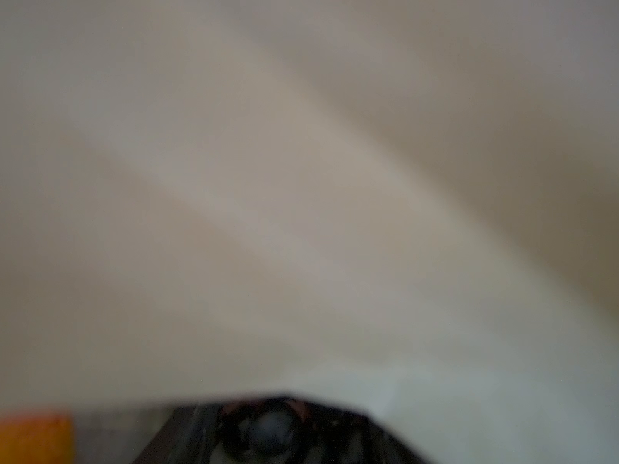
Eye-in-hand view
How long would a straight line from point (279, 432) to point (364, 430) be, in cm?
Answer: ~2.9 centimetres
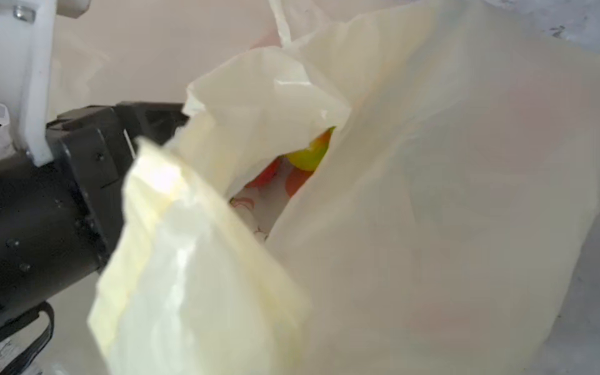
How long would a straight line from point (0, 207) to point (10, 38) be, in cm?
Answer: ~5.6 centimetres
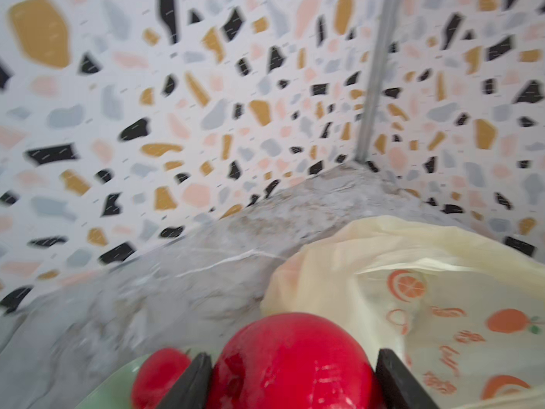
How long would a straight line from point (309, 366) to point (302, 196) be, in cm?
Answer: ~56.7 centimetres
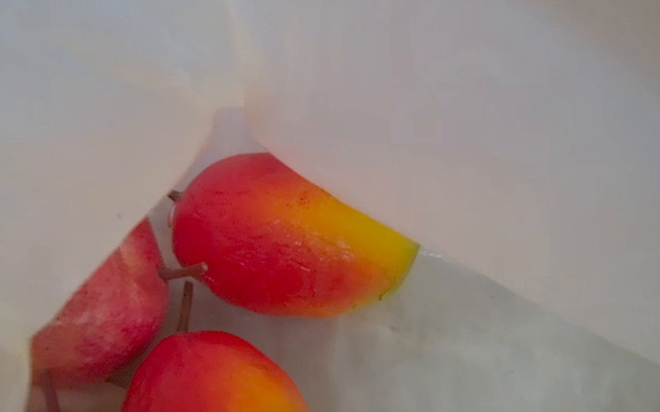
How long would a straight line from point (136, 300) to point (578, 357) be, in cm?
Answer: ~15.5 centimetres
